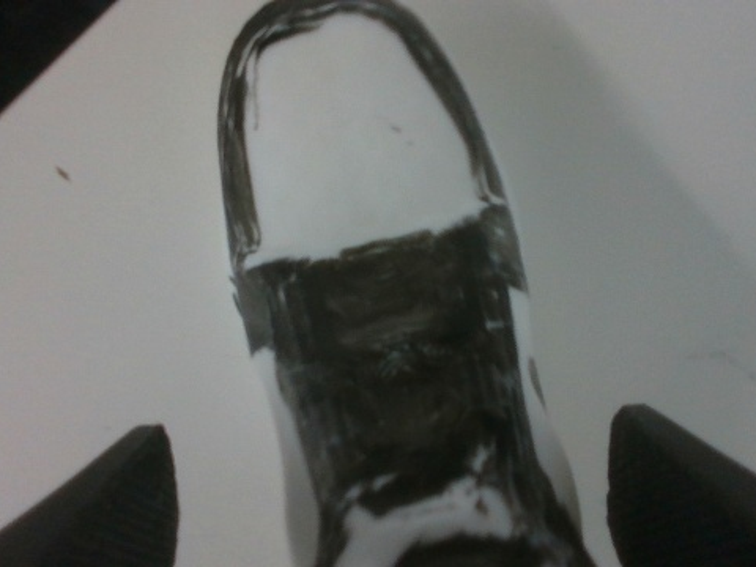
1. What's the left/right, up/down, in/out move that gets the jaws onto the shoe at (374, 249)? Tell me briefly.
The move is 0.5 centimeters to the left, 4.1 centimeters up and 1.1 centimeters back.
